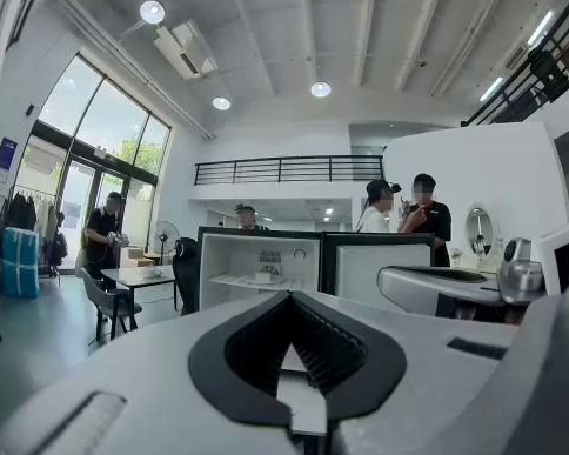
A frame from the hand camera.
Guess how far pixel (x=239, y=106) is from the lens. Roughly 533.5 centimeters
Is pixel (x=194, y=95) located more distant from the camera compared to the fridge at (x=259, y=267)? Yes
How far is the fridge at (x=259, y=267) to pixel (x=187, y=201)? Roughly 552.0 centimeters
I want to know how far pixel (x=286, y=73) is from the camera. Roughly 396.7 centimeters
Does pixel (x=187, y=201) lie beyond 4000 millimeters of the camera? Yes
